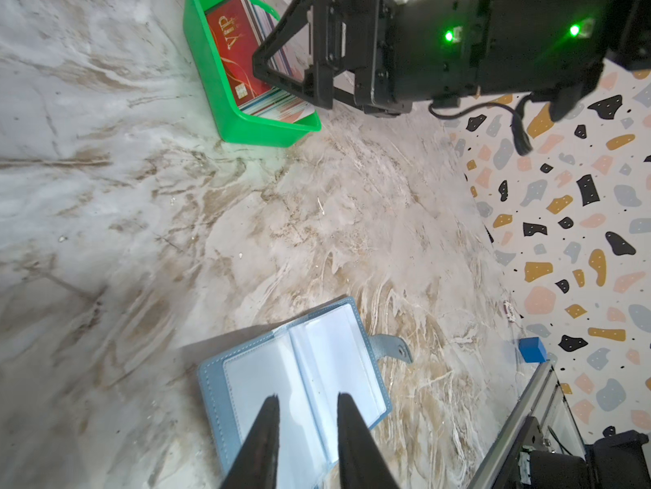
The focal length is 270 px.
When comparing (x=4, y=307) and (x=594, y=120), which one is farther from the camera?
(x=594, y=120)

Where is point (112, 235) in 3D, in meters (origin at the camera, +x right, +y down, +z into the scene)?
(-0.126, -0.005, 0.155)

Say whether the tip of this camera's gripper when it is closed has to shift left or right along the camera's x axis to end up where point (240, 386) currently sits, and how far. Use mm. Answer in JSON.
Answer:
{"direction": "left", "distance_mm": 45}

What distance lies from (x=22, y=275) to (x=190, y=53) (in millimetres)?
208

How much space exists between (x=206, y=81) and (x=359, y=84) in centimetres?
13.4

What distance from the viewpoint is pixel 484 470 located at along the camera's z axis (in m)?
0.324

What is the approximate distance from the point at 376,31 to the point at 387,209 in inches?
8.74

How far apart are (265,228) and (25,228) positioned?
0.143m

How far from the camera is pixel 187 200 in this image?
0.633ft

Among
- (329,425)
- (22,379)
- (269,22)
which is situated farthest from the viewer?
(269,22)

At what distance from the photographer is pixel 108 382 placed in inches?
5.21

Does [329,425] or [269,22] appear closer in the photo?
[329,425]

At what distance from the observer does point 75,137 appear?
6.25 inches

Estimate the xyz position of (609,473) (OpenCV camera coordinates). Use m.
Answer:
(0.304, 0.230, 0.307)

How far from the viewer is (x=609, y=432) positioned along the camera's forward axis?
1.840 ft

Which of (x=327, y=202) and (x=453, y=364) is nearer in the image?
(x=327, y=202)

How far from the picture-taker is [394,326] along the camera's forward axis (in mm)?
304

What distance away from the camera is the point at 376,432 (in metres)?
0.239

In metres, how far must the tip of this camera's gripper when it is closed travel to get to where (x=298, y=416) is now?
0.112

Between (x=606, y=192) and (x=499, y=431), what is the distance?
0.476 m

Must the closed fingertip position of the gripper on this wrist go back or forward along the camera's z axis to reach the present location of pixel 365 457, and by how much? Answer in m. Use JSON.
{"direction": "back", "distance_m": 0.027}

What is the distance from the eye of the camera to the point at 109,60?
189 mm

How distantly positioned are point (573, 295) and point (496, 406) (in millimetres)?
346

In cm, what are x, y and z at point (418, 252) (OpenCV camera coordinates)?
(12.7, 1.1, 39.0)

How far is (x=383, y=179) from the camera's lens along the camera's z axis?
394 mm

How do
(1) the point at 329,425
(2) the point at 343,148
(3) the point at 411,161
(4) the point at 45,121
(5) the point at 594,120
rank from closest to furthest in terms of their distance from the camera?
(4) the point at 45,121 < (1) the point at 329,425 < (2) the point at 343,148 < (3) the point at 411,161 < (5) the point at 594,120

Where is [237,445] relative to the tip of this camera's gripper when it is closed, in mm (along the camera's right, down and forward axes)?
(-43, 51, 53)
